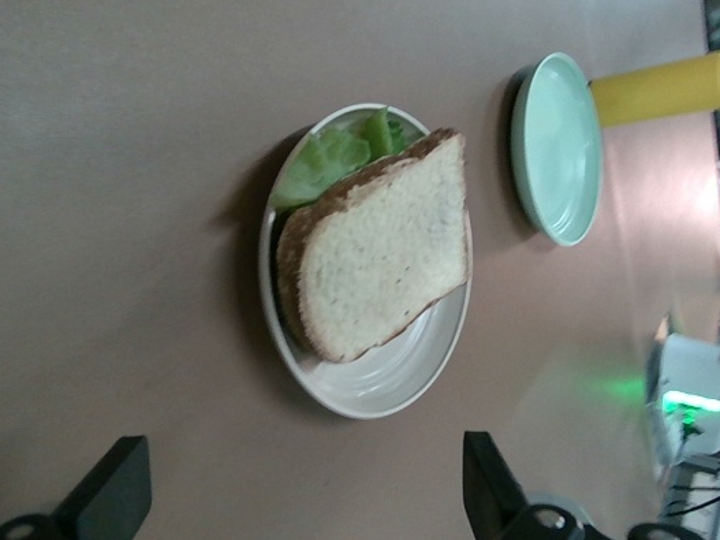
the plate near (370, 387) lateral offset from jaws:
0.028 m right.
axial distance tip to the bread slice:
0.142 m.
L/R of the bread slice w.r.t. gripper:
Right.
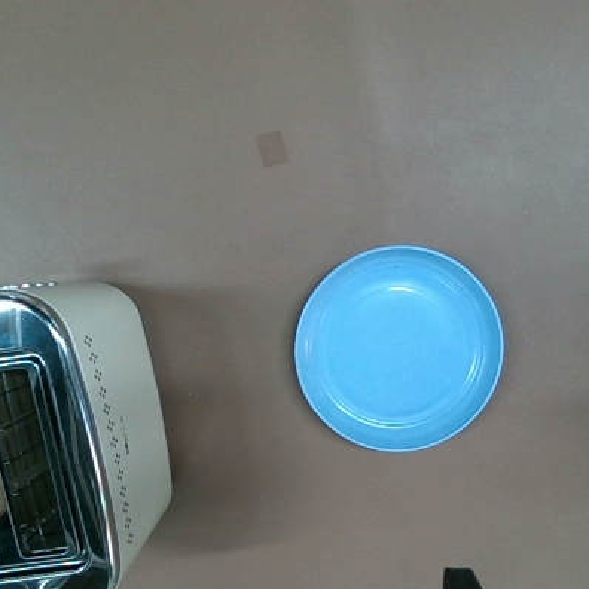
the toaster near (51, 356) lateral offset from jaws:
0.168 m left.
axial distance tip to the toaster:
0.232 m.
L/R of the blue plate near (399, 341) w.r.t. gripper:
Right.
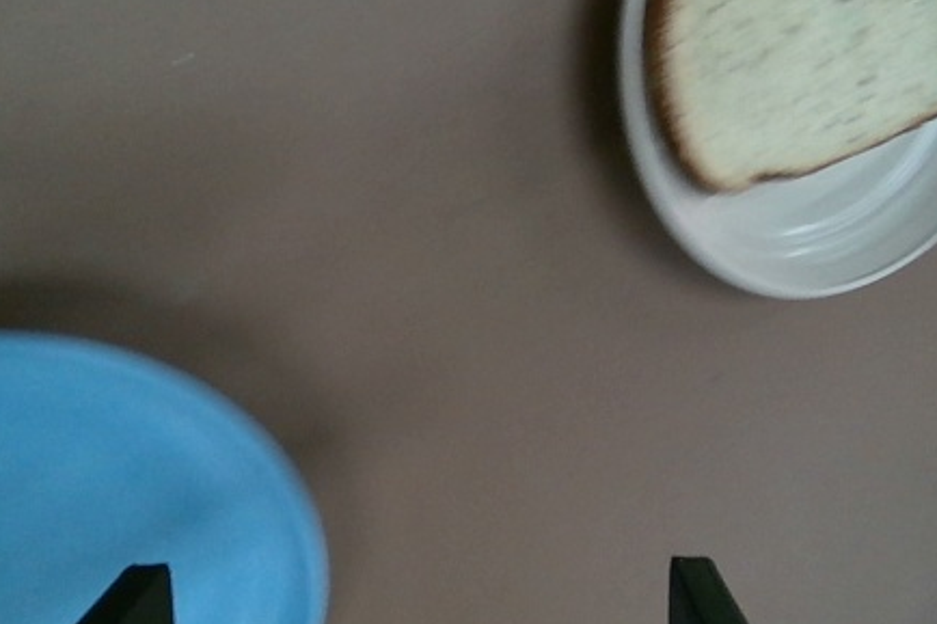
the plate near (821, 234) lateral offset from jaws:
0.149 m right.
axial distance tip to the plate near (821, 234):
0.180 m.
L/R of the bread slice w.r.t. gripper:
Right.
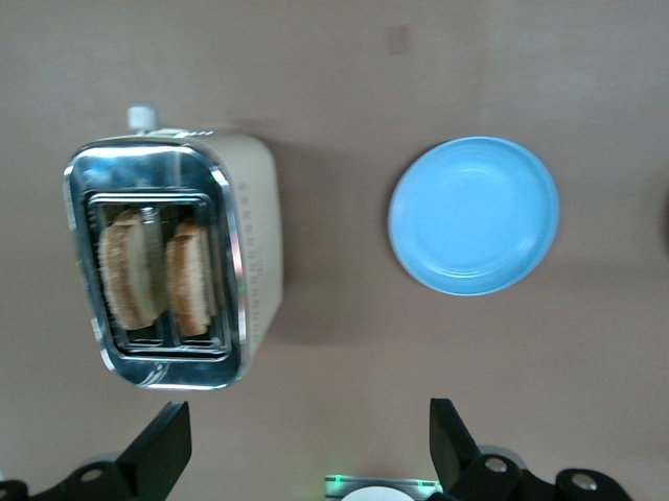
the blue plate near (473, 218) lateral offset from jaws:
0.179 m right.
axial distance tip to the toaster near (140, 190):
0.187 m.
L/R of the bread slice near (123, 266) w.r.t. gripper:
Left.
